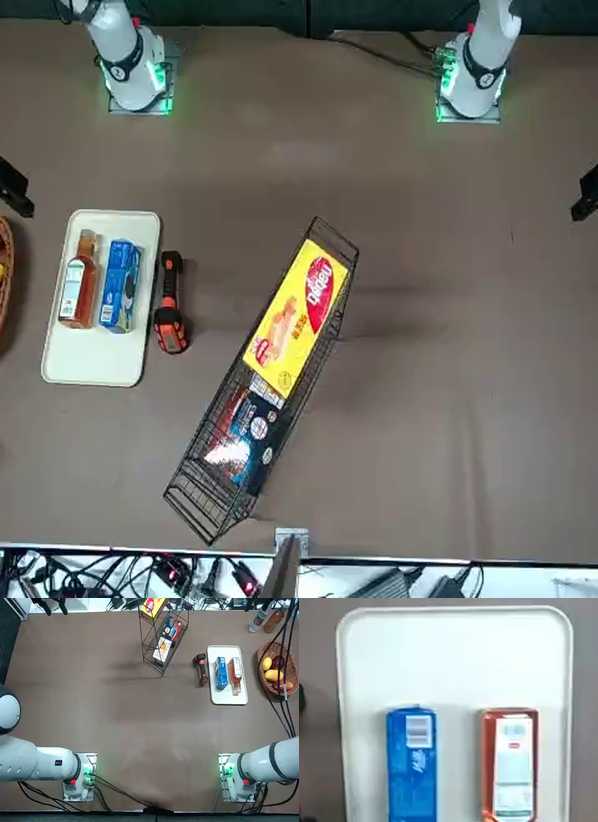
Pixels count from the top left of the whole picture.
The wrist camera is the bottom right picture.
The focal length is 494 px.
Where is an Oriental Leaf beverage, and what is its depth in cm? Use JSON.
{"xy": [508, 789], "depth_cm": 53.1}
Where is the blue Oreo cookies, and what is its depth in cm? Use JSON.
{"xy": [413, 784], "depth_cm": 53.0}
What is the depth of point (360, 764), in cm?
57.9
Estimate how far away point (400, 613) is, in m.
0.547
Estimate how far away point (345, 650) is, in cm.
55.2
